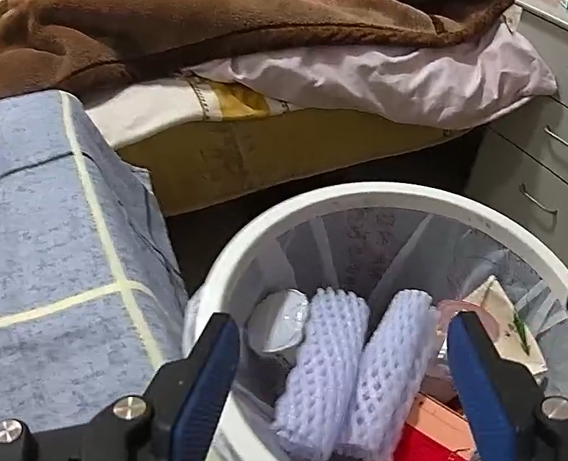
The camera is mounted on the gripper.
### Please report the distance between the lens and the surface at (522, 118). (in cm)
77.4 centimeters or so.

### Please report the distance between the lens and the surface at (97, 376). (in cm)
20.3 centimeters or so.

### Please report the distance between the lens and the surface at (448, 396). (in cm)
27.0 centimeters or so.

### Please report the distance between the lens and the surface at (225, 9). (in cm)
60.4 centimeters or so.

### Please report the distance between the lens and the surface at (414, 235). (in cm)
32.6 centimeters or so.

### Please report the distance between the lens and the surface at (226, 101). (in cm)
64.3 centimeters or so.

